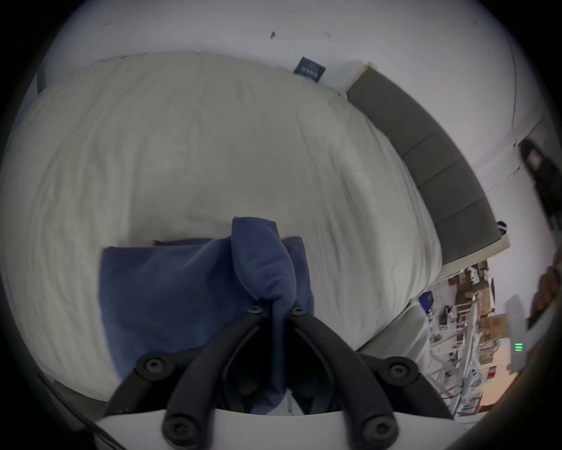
Prompt: Where along the depth axis is the surface at 354,229, counting from the camera? Roughly is fine. Reply in plain English.
Response: The estimated depth of the surface at 354,229 from the camera is 295 mm.

Prompt: How far off is the surface at 380,122 from the surface at 136,271? Roughly is fine. Reply in plain English.
Response: The segment joining the surface at 136,271 and the surface at 380,122 has a length of 994 mm.

Prompt: Depth check: which is nearer the camera, the surface at 260,85 or the surface at 196,188? Reply in plain English.
Response: Looking at the surface at 260,85 and the surface at 196,188, what sits nearer the lens is the surface at 196,188.

Prompt: How far from the camera would you say the surface at 136,271 is? Roughly is fine. Reply in plain English.
Response: The range from the camera to the surface at 136,271 is 118 mm.

Prompt: For the log: distance between the surface at 196,188 and the surface at 260,85? Roughly is fine. Reply in plain English.
Response: The Euclidean distance from the surface at 196,188 to the surface at 260,85 measures 431 mm.

